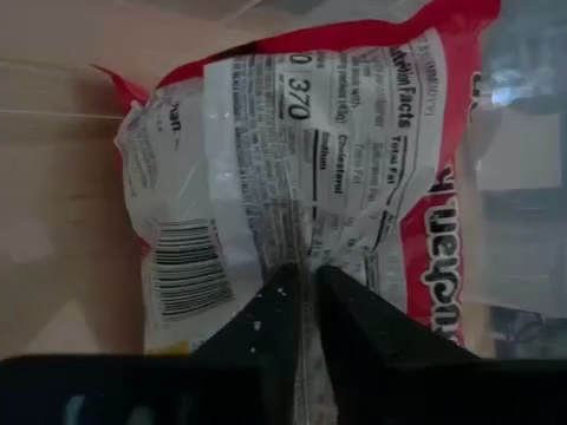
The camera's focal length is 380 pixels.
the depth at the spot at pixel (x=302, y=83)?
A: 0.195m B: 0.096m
B: 0.096m
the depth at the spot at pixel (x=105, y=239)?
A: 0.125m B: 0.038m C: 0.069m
A: 0.125m
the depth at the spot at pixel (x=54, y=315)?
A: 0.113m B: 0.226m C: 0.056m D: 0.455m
A: 0.113m
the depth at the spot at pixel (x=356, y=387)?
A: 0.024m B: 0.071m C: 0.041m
B: 0.071m
